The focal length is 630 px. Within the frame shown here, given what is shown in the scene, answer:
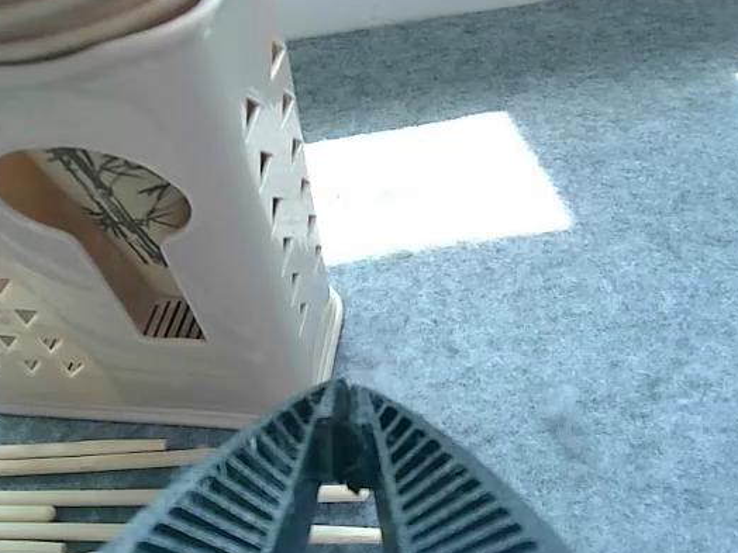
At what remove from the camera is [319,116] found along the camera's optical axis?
0.371m

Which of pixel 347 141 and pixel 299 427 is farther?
pixel 347 141

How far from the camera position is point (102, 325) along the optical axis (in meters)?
0.201

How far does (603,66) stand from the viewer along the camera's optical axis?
0.381 metres

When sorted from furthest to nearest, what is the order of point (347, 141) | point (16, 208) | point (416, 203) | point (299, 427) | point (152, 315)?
point (347, 141) → point (416, 203) → point (152, 315) → point (16, 208) → point (299, 427)

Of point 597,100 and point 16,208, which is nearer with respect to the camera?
point 16,208

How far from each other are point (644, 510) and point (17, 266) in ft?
0.685

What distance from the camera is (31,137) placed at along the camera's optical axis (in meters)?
0.139

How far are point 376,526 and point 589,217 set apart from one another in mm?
175

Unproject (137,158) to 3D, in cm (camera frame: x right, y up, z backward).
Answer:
(-5.0, 2.6, -14.0)

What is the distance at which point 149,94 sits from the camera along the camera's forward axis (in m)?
0.127

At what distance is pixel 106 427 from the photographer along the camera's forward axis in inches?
9.81

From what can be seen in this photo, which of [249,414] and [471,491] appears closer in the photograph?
[471,491]

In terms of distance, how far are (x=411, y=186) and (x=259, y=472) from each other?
0.240 metres

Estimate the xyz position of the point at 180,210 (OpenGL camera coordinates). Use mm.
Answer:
(-46, 16, -158)

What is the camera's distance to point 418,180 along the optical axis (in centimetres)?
32.7

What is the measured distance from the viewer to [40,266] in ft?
0.592

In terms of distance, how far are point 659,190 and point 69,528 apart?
0.950 ft

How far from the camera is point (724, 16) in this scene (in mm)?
408

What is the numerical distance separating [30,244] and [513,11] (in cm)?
36.4

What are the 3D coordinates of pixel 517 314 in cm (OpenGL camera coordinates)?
(6.3, -1.6, -26.6)

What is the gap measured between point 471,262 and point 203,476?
8.18 inches

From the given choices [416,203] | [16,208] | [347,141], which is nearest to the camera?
[16,208]
